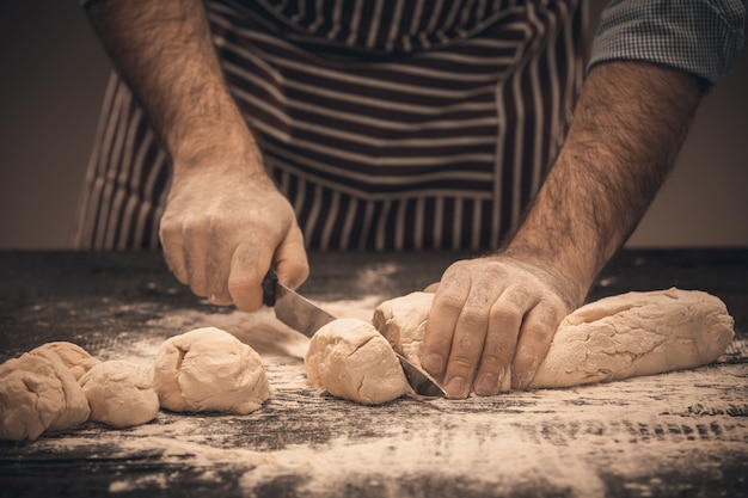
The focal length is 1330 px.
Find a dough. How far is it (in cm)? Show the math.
Pixel: (599, 336)
Edge pixels: (373, 321), (731, 336)
Size in pixels = sqrt((731 - 373)^2 + (336 - 321)^2) = 358 px
Actual size ≈ 24.6 cm
Depth = focal length * actual size / size in pixels = 1330 * 24.6 / 358 = 91.4 cm
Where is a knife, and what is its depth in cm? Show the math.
Pixel: (320, 318)
Edge pixels: (263, 287), (445, 397)
Size in pixels = sqrt((445 - 263)^2 + (397 - 287)^2) = 213 px
Actual size ≈ 15.4 cm
Depth = focal length * actual size / size in pixels = 1330 * 15.4 / 213 = 96.2 cm
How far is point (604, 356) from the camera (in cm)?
88.8
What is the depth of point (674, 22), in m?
1.027
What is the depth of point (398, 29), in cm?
119.6
